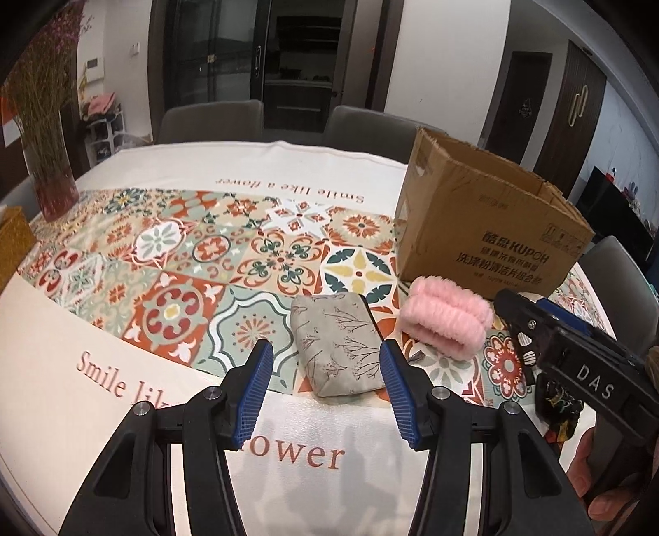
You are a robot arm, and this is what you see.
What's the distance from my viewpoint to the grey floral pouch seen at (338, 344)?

205 millimeters

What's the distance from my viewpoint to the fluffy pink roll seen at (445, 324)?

204 millimeters

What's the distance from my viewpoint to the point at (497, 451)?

51 millimeters

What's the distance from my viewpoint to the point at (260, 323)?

229 millimeters

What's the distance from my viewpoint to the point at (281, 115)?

2813 millimeters

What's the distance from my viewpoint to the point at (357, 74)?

1121 millimeters

